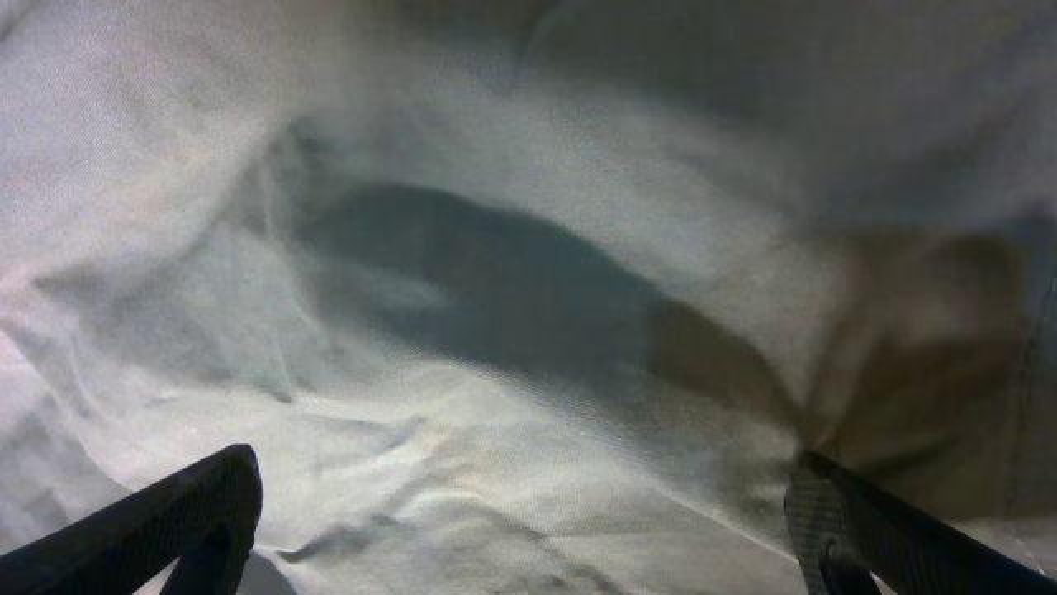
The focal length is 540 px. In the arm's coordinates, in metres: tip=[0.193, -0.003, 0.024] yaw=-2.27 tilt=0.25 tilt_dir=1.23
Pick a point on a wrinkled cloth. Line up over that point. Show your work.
Wrinkled cloth: pixel (530, 255)
Going straight down, the gripper lands at: (554, 390)
Gap right in the picture ≈ -0.008 m
Gap up in the picture ≈ 0.028 m
Picture right, in the arm's axes = (cos(yaw), sin(yaw)) = (cos(-2.27), sin(-2.27)) = (-0.644, -0.765)
Picture up, in the arm's axes = (-sin(yaw), cos(yaw)) = (0.765, -0.644)
Move = gap right × picture right + gap up × picture up = -0.008 × (-0.644, -0.765) + 0.028 × (0.765, -0.644) = (0.027, -0.012) m
Goal = tip + move = (0.193, -0.003) + (0.027, -0.012) = (0.220, -0.015) m
Distance to move = √(0.027² + (-0.012)²) = 0.030 m
Lined up already (within 0.02 m)? 0.030 ≥ 0.02, so no
